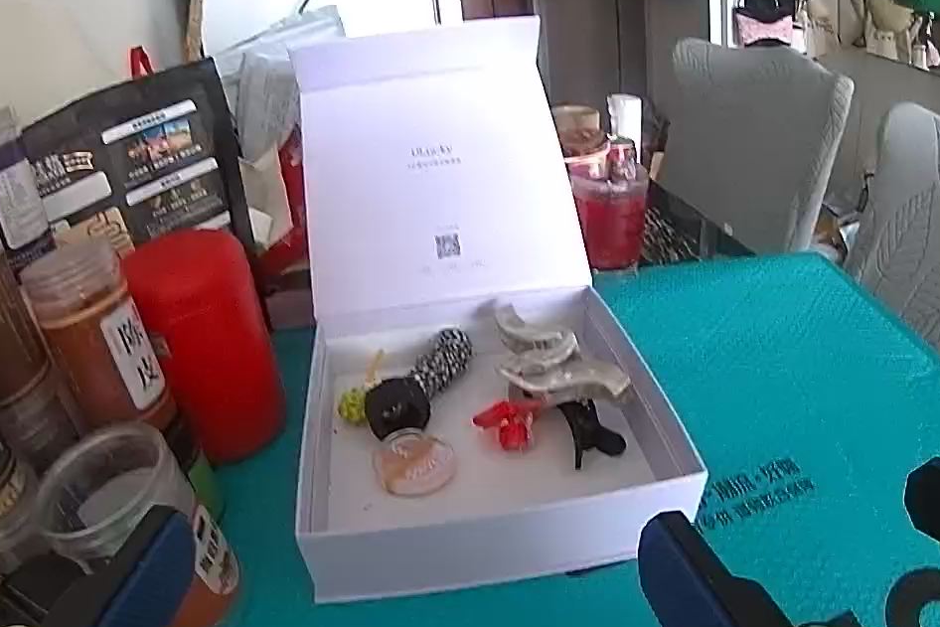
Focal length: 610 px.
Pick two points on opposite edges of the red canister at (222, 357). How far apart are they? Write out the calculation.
Real size ≈ 16.7 cm
Edges: (171, 233), (260, 446)
Size in the image = sqrt((260 - 171)^2 + (446 - 233)^2) = 231 px
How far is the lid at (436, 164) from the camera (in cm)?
52.7
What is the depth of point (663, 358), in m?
0.473
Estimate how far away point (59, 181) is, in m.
0.404
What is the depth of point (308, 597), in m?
0.326
